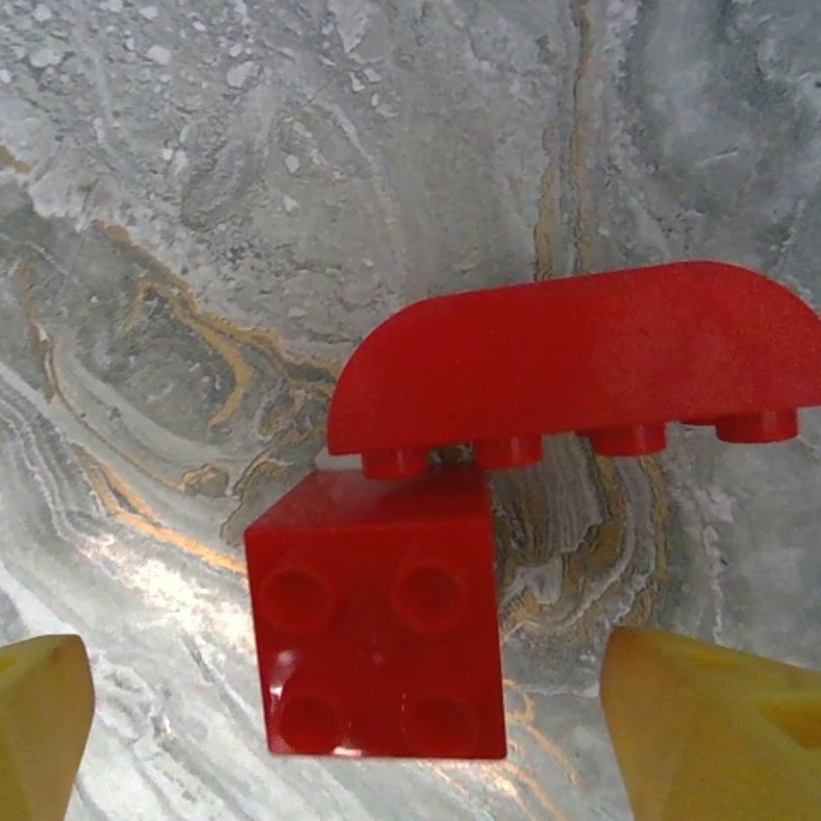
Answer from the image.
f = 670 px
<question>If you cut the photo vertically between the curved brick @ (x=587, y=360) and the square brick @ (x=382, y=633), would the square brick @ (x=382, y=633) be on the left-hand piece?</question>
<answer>Yes</answer>
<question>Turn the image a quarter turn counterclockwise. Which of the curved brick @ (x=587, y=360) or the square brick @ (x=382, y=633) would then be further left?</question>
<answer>The curved brick</answer>
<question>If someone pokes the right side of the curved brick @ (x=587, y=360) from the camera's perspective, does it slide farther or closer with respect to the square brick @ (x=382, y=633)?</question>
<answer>Closer</answer>
